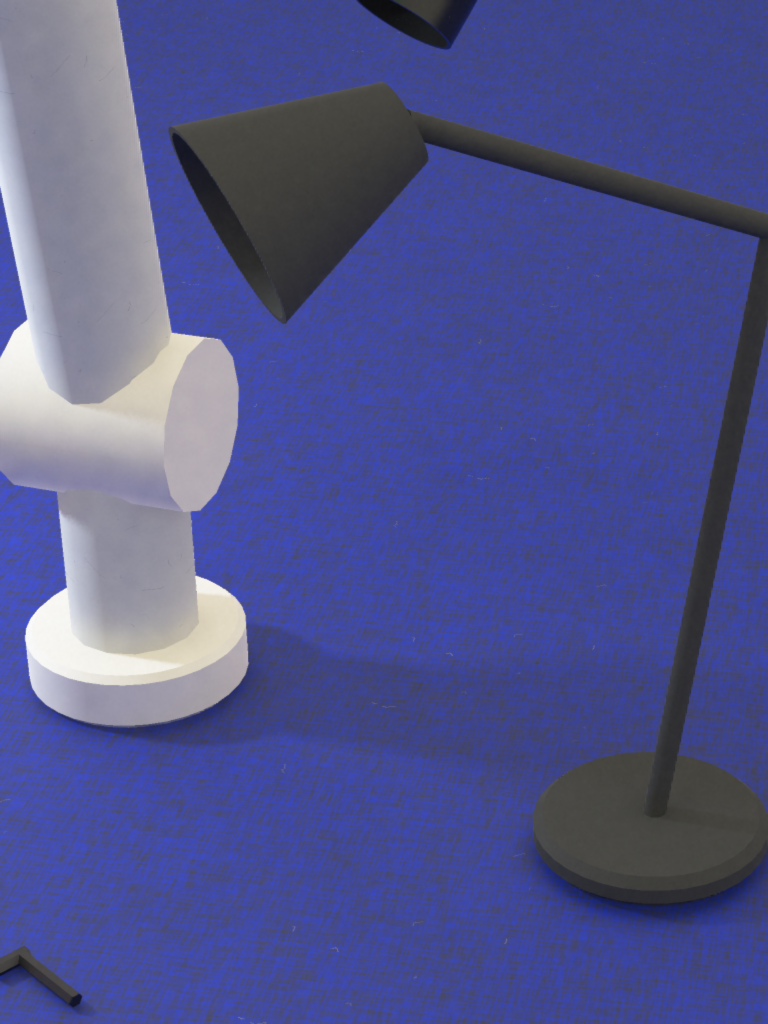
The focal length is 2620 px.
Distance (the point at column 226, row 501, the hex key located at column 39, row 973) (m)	0.5
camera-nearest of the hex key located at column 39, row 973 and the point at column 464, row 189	hex key located at column 39, row 973
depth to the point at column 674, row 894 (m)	1.3
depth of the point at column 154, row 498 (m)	1.4
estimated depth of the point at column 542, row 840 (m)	1.4
